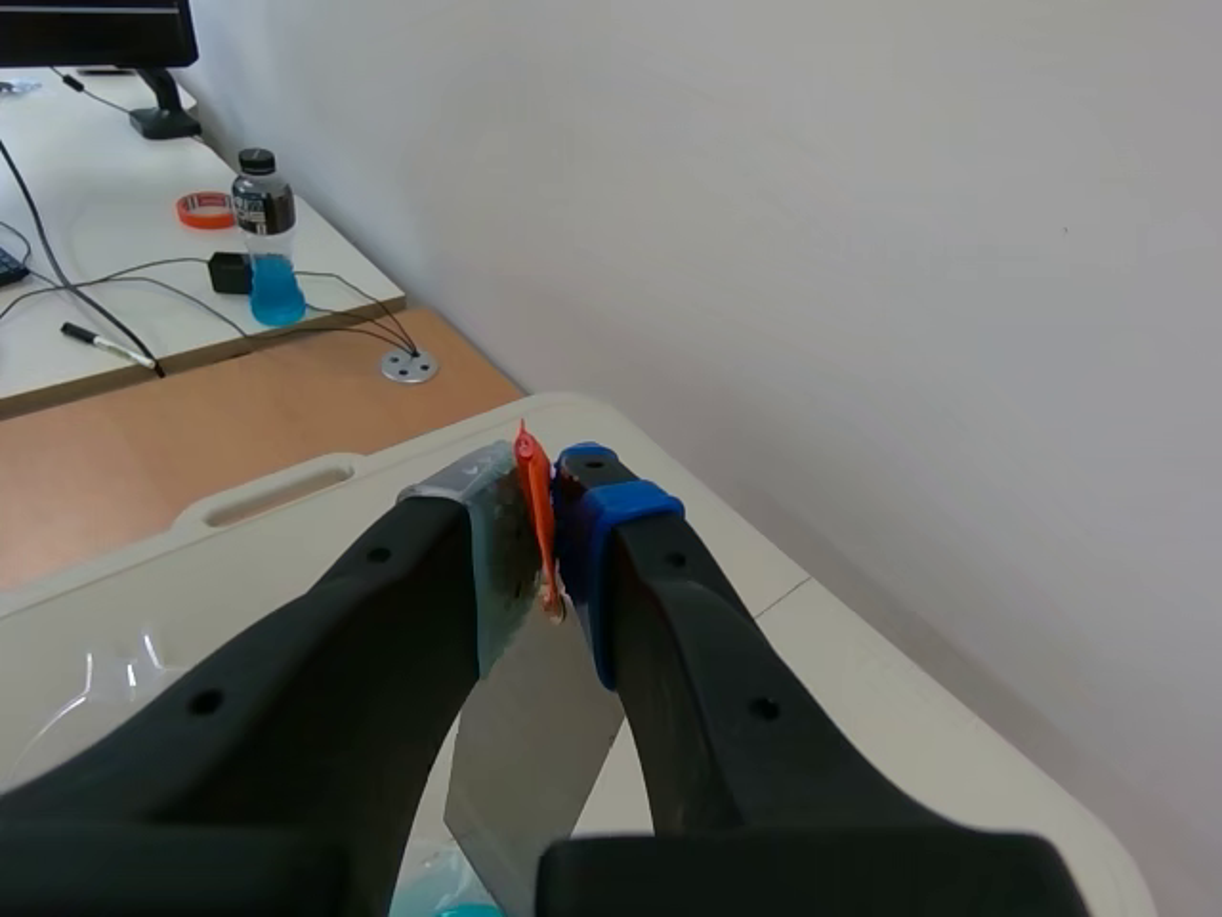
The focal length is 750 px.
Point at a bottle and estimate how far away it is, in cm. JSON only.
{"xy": [264, 211], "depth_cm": 88.1}
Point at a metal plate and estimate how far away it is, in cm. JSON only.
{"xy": [401, 367], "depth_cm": 97.8}
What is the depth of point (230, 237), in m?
1.111
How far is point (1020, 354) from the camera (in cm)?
50.7
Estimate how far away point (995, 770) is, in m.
0.445
